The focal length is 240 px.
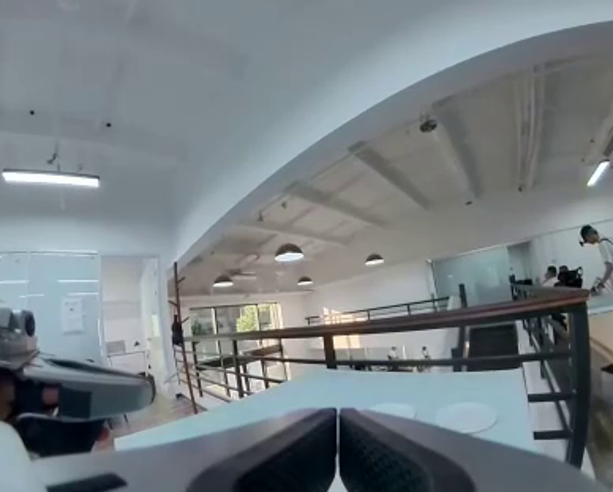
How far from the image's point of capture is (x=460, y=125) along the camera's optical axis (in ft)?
10.64

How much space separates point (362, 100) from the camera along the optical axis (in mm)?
1327

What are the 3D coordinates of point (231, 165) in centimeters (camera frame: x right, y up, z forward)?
(-77.5, 83.9, 245.5)

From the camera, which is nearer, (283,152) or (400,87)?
(400,87)

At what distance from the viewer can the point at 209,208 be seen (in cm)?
272.2

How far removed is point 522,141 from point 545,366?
3.78 metres

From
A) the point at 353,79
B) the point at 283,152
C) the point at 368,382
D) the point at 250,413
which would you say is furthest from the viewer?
the point at 283,152

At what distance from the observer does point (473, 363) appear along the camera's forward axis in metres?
0.78

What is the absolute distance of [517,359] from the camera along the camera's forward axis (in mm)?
661

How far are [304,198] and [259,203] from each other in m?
2.80

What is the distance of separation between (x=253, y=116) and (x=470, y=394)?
8.712 feet

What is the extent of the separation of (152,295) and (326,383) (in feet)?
13.20

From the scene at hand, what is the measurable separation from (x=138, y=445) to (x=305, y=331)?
1087 mm

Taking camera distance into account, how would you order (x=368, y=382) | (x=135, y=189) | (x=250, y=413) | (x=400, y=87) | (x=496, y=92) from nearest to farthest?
1. (x=250, y=413)
2. (x=368, y=382)
3. (x=400, y=87)
4. (x=496, y=92)
5. (x=135, y=189)

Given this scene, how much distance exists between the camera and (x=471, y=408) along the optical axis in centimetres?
43.2

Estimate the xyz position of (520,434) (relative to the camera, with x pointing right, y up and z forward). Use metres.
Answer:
(0.425, -0.363, 0.270)

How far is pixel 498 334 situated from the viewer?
4.26m

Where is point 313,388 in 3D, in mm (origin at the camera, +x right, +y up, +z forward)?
(19, -589, 885)

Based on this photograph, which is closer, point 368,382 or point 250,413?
point 250,413

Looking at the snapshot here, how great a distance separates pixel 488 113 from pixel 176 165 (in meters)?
4.90

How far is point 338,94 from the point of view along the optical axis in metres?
1.48

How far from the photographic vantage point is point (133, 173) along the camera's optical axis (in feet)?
11.81

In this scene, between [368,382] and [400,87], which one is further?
[400,87]
